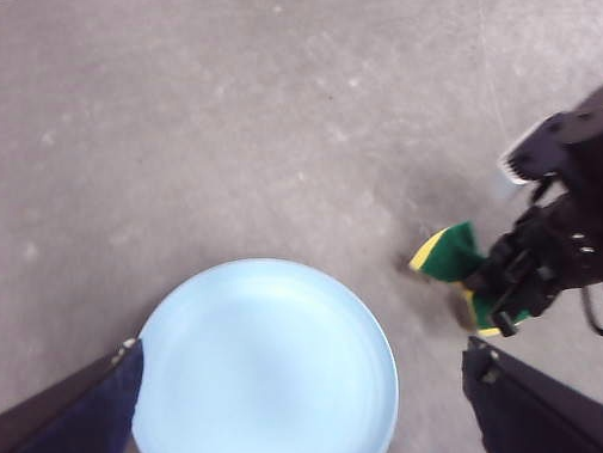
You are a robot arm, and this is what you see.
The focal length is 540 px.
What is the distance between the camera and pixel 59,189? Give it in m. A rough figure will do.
I'd estimate 0.50 m.
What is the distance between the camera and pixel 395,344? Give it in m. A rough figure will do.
I'd estimate 0.46 m.
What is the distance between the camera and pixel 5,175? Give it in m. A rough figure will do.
I'd estimate 0.50 m.
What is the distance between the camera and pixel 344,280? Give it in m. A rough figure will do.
I'd estimate 0.49 m.
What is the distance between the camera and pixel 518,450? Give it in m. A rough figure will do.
I'd estimate 0.08 m.
